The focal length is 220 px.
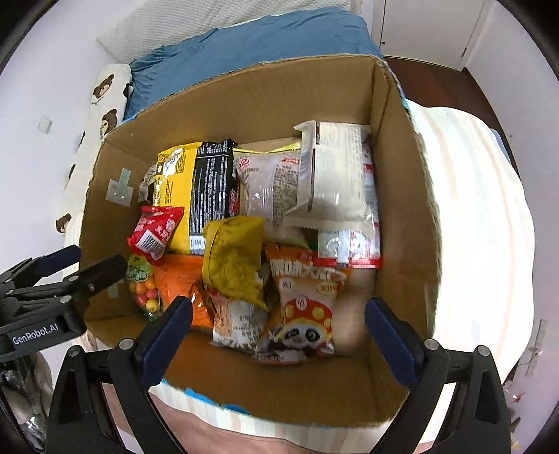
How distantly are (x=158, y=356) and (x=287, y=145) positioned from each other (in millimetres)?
224

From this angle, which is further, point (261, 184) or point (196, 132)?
point (196, 132)

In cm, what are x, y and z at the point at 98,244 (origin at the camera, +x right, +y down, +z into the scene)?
(-23.2, 1.1, 20.9)

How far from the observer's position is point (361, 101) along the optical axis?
0.500 ft

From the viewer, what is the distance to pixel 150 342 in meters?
0.067

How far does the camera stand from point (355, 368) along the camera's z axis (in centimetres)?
15.8

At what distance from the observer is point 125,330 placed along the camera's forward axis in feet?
0.621

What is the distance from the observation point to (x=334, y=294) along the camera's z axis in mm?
179

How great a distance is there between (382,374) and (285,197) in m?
0.161

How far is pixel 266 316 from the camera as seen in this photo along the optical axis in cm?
18.6

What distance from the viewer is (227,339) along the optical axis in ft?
0.626

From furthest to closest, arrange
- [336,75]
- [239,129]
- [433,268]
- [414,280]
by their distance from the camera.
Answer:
[239,129], [336,75], [414,280], [433,268]

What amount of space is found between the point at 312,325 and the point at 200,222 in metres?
0.146

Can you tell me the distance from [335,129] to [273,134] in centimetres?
7.9

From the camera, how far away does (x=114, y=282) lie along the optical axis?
0.359 ft

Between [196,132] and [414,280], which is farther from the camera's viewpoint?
[196,132]

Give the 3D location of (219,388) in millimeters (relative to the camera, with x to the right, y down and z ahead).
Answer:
(-41, 108, 121)

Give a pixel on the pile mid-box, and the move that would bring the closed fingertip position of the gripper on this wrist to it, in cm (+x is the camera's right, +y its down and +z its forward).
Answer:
[244, 91], offset (-2.9, -16.0, 2.4)
